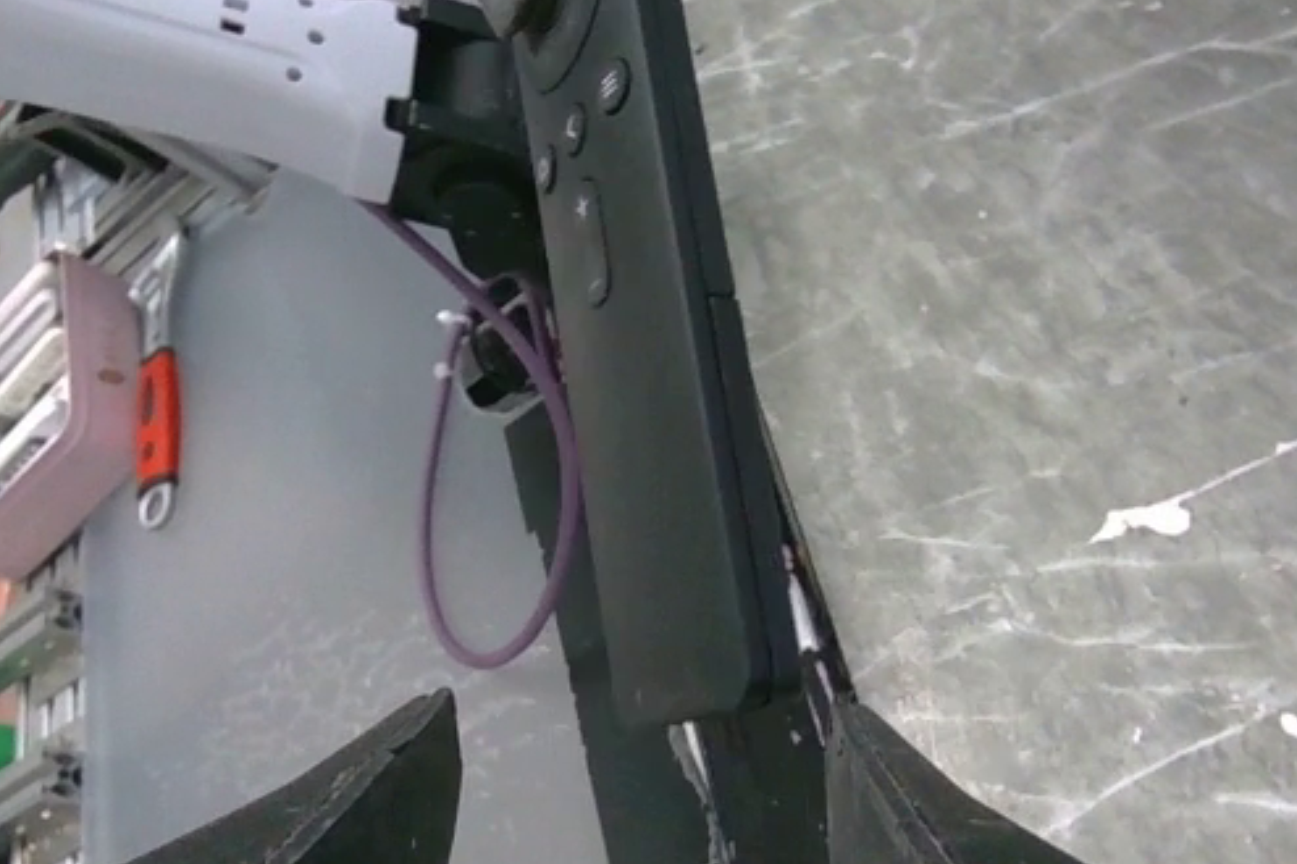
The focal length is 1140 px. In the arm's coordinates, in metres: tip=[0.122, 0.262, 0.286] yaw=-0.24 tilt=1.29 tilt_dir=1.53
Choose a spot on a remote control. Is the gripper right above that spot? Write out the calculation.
Remote control: at (681, 484)
Where the gripper would land: (679, 734)
Gap right in the picture ~ 0.008 m
Gap up in the picture ~ 0.031 m
Picture right, in the arm's axes = (cos(yaw), sin(yaw)) = (cos(-0.24), sin(-0.24)) = (0.971, -0.238)
Picture up, in the arm's axes = (-sin(yaw), cos(yaw)) = (0.238, 0.971)
Move = gap right * picture right + gap up * picture up = 0.008 * (0.971, -0.238) + 0.031 * (0.238, 0.971) = (0.015, 0.028) m
Target = tip + move = (0.122, 0.262) + (0.015, 0.028) = (0.137, 0.290) m
Length of the move = sqrt(0.015**2 + 0.028**2) = 0.032 m
Lined up (within 0.02 m)? 0.032 >= 0.02, so no
